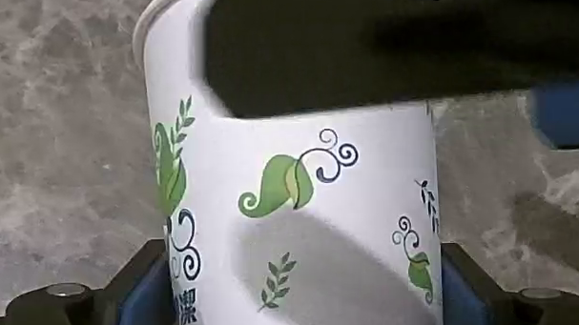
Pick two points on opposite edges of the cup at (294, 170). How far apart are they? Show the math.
Real size ≈ 5.4 cm
Endpoints: (158, 191), (435, 149)
Size in the image = √((435 − 158)² + (191 − 149)²) = 280 px
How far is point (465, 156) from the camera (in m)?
0.20
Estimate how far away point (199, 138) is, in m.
0.13
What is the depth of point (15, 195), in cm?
16.9
